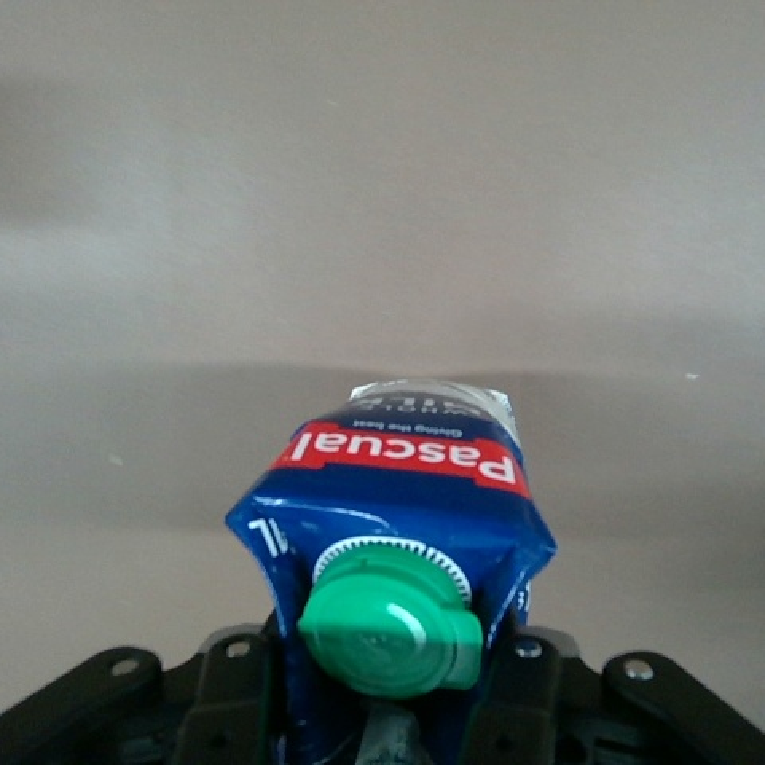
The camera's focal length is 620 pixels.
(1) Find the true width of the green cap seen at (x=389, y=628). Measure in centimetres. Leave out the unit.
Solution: 3.2
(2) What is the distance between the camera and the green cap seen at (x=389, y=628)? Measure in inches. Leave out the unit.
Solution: 4.2
